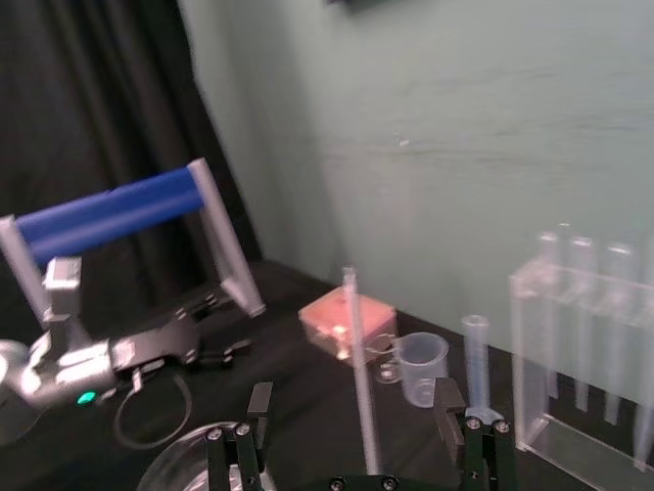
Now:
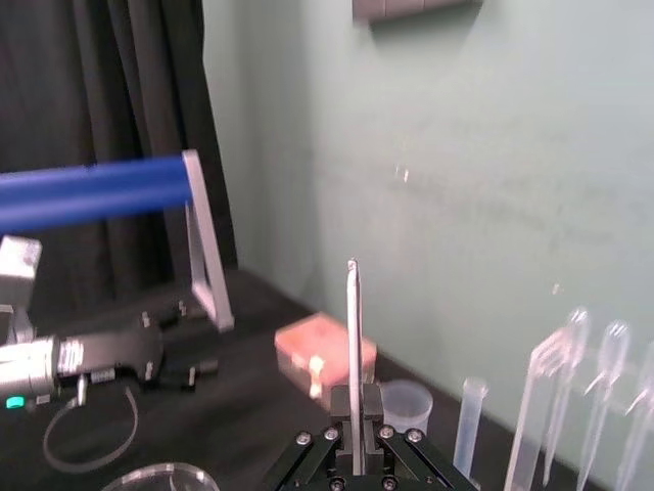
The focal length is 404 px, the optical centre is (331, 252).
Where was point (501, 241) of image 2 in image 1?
[503, 189]
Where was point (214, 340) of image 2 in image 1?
[249, 326]
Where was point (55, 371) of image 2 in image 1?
[112, 367]
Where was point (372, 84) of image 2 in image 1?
[355, 61]
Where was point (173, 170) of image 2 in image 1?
[183, 180]
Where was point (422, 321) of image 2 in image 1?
[444, 280]
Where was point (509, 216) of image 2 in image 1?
[506, 163]
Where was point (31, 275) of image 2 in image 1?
[78, 286]
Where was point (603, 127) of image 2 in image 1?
[579, 58]
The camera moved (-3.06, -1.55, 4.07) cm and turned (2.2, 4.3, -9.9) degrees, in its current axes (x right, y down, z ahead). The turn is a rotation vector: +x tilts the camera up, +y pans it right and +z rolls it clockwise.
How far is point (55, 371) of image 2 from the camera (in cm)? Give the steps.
Match in image 1: (112, 367)
Lens distortion: small
Corrected for the turn = (112, 367) rotated by (-2.2, -4.3, 9.9) degrees = (49, 345)
Parallax in y = 345 - 371 = -26 px
Pixels from centre = 345 - 252 = 93 px
Depth = (focal length × move down - pixels from centre × move ahead) / parallax = (404 × (-1.55) - 93 × 4.07) / (-26) = (-626.2 - 378.51) / (-26) = -1004.71 / (-26) = 38.6 cm
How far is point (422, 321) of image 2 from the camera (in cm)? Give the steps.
Match in image 1: (444, 280)
Lens distortion: small
Corrected for the turn = (444, 280) rotated by (-2.2, -4.3, 9.9) degrees = (405, 311)
Parallax in x = 405 - 422 = -17 px
Pixels from centre = 405 - 331 = 74 px
Depth = (focal length × move right - pixels from centre × move ahead) / parallax = (404 × (-3.06) - 74 × 4.07) / (-17) = (-1236.24 - 301.18) / (-17) = -1537.42 / (-17) = 90.4 cm
